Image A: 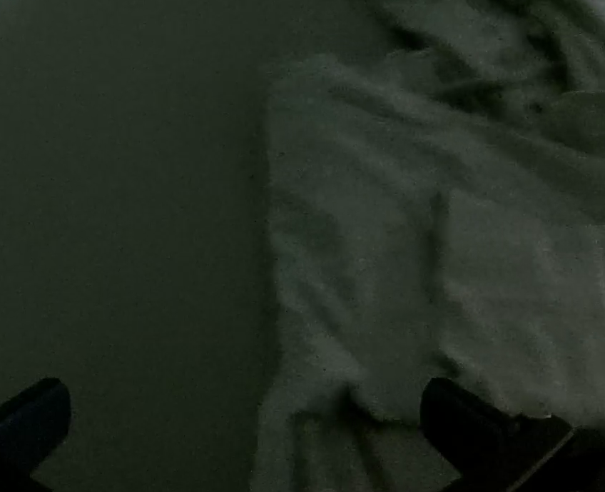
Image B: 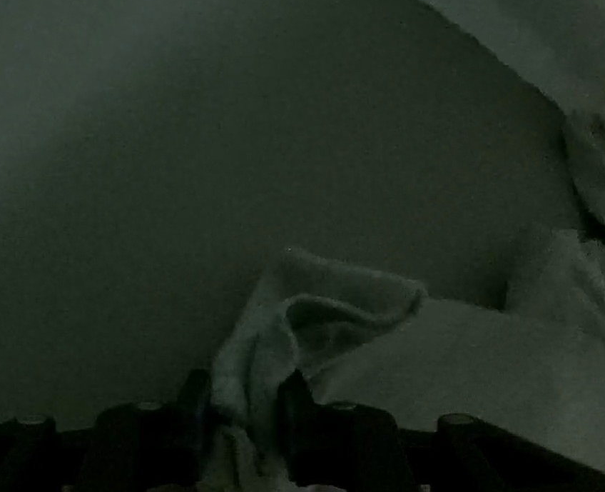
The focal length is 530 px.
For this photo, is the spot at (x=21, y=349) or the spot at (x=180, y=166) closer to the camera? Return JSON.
{"value": "spot at (x=21, y=349)"}
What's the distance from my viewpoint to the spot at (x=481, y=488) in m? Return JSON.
{"value_m": 0.071}
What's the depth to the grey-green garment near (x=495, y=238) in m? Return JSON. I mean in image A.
{"value_m": 0.208}
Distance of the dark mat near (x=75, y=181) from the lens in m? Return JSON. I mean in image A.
{"value_m": 0.220}
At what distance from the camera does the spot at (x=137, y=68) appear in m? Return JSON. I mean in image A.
{"value_m": 0.264}
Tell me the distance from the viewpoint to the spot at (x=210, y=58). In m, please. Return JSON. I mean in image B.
{"value_m": 0.263}
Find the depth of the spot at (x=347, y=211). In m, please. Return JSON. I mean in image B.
{"value_m": 0.243}
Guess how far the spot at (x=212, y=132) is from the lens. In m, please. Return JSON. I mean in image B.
{"value_m": 0.235}
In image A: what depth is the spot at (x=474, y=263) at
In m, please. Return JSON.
{"value_m": 0.201}
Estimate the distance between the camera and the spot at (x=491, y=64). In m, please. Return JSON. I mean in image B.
{"value_m": 0.406}
